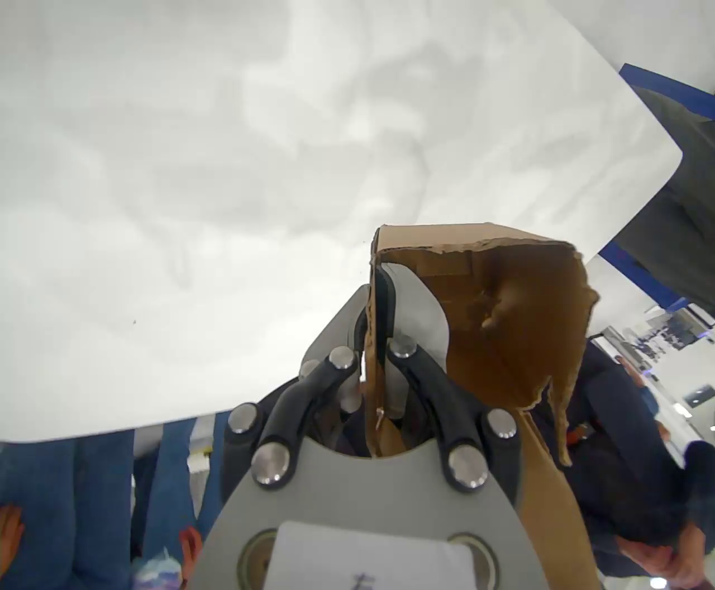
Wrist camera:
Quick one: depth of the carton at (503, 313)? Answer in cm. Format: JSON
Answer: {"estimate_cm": 17.0}
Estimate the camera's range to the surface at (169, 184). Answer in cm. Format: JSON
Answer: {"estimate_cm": 16.9}
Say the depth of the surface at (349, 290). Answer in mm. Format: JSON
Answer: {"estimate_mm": 329}
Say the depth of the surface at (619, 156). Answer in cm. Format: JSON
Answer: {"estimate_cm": 32.2}
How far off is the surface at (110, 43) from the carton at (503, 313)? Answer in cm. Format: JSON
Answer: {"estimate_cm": 26.0}
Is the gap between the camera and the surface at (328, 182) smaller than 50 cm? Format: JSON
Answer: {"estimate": true}
